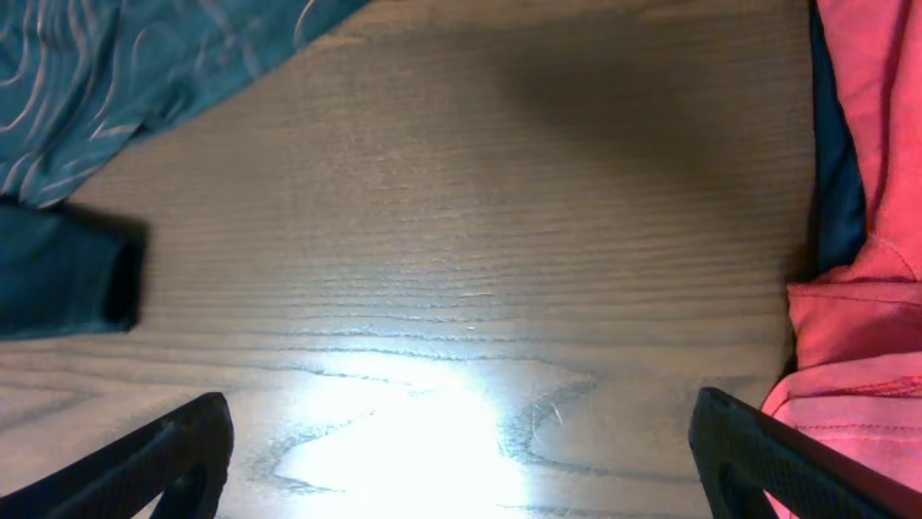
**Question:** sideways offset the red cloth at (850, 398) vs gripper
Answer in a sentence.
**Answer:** Measured sideways from the fingers, the position of the red cloth at (850, 398) is 16.9 centimeters to the right.

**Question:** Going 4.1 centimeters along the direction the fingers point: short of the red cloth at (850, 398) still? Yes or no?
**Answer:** yes

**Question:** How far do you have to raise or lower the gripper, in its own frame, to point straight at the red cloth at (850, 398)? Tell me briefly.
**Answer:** Move 6.7 centimeters down.

